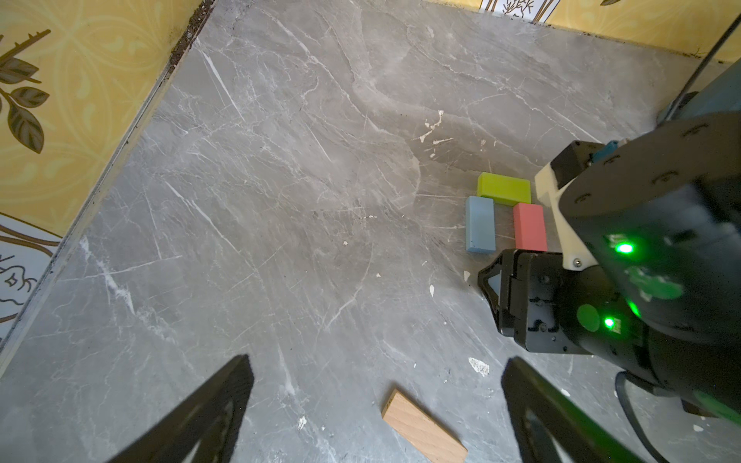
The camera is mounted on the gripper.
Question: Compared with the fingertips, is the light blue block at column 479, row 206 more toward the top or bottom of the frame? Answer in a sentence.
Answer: The light blue block at column 479, row 206 is nearer the top of the frame than the fingertips.

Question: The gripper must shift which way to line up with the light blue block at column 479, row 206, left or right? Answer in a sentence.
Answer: Horizontally, the light blue block at column 479, row 206 is offset from the gripper to the right.

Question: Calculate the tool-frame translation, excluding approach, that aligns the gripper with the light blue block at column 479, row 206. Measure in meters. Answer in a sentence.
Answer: It's 0.126 meters to the right and 0.031 meters down in the gripper's frame.

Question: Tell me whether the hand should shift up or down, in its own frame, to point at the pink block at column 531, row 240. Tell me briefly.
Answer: It's down in the gripper's frame.

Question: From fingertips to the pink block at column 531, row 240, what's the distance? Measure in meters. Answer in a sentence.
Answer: From the end effector fingertips to the pink block at column 531, row 240 it is 0.268 meters.

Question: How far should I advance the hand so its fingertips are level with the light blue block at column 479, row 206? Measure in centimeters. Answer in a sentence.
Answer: Moving straight along its axis, the tool tip reaches the level of the light blue block at column 479, row 206 after 21.6 centimeters.

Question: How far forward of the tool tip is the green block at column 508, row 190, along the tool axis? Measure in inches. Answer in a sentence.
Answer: The remaining forward travel before the fingers are even with the green block at column 508, row 190 is 9.2 inches.

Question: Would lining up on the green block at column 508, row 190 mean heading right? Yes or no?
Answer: yes

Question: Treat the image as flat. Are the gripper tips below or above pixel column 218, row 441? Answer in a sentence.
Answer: In the image, the gripper tips are above pixel column 218, row 441.

